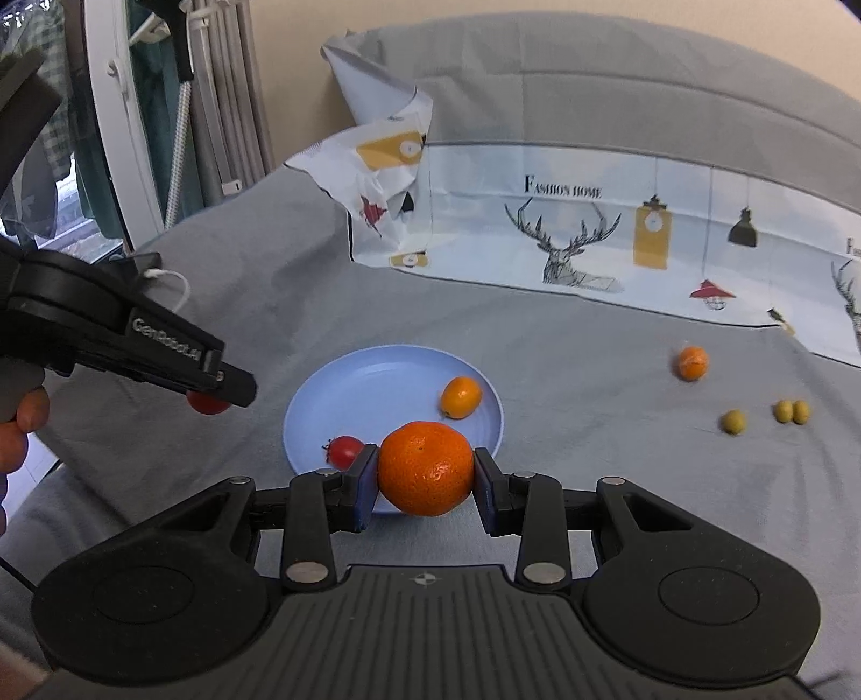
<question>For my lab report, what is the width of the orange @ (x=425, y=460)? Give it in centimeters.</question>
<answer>2.9 cm</answer>
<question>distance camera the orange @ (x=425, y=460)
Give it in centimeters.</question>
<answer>11.8 cm</answer>
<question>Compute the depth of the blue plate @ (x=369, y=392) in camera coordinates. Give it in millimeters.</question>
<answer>399 mm</answer>
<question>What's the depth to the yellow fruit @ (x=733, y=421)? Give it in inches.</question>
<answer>12.6 in</answer>
